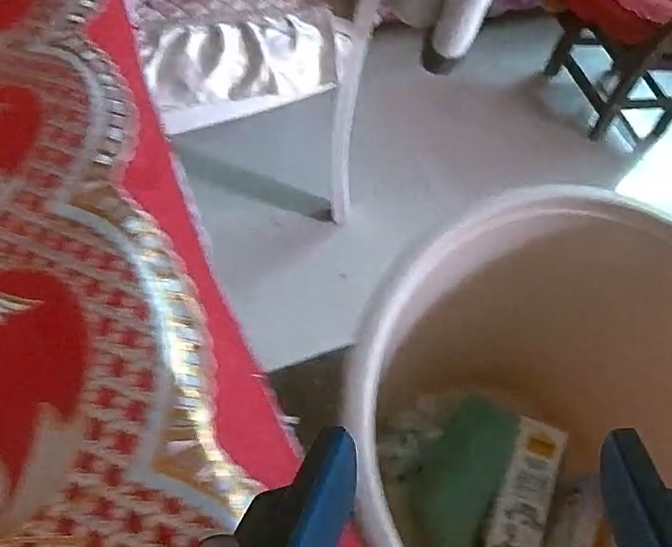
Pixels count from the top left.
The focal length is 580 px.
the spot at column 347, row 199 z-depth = 1100 mm
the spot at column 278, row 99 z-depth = 762 mm
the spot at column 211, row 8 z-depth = 699 mm
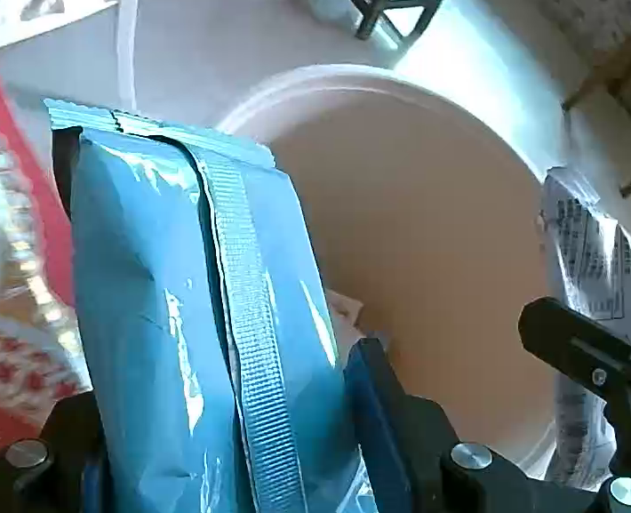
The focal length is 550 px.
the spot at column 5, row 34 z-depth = 608 mm
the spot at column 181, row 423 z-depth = 81 mm
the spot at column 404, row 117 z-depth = 352 mm
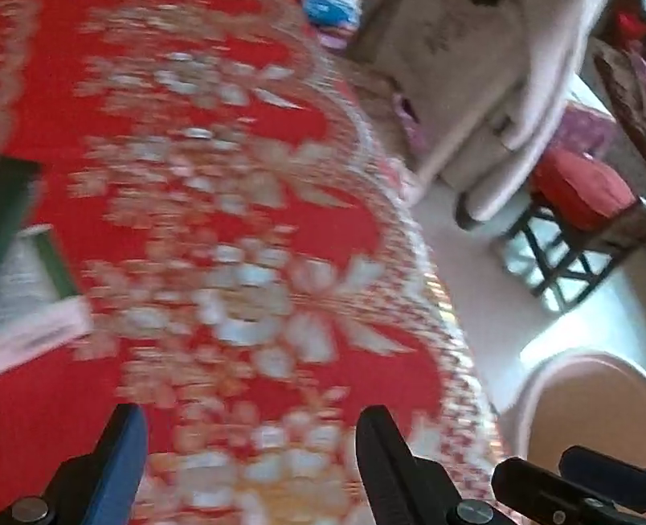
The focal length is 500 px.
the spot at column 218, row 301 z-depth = 249 mm
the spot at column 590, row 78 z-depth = 2216 mm
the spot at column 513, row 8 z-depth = 617 mm
